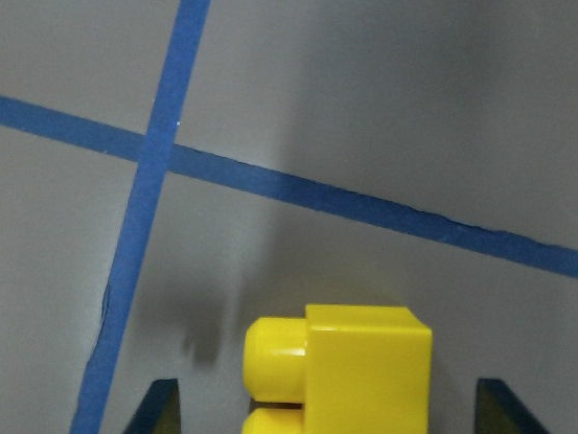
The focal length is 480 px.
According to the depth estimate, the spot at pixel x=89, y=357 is 17.4 cm from the camera.
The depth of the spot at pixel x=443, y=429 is 17.9 cm.
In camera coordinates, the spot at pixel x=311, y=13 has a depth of 17.0 cm.
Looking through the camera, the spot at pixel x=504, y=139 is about 17.4 cm away.
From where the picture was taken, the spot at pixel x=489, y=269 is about 17.6 cm away.
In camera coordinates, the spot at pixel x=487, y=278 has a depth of 17.7 cm.
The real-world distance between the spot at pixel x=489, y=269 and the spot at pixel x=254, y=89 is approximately 10.7 cm.
